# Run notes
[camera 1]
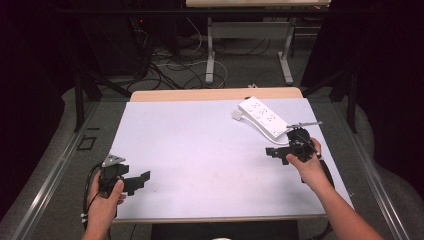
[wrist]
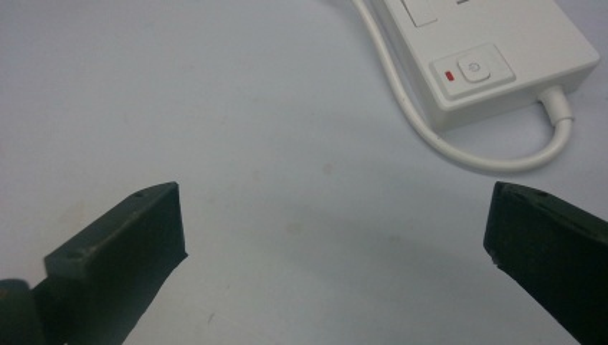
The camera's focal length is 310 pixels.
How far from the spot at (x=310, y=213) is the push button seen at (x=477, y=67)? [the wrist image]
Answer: Straight line: 4.9 inches.
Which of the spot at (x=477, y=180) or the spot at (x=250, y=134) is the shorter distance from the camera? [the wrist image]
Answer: That would be the spot at (x=477, y=180).
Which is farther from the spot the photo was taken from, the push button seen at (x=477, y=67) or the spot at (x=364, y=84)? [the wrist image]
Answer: That would be the spot at (x=364, y=84).
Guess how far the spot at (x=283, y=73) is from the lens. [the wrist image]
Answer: The spot at (x=283, y=73) sits about 9.3 inches away.
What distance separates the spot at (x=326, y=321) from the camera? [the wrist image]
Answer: Maybe 6.5 inches.
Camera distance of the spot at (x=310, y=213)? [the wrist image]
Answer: I'd estimate 7.4 inches.
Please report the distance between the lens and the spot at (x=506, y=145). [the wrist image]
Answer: Roughly 7.0 inches from the viewpoint.
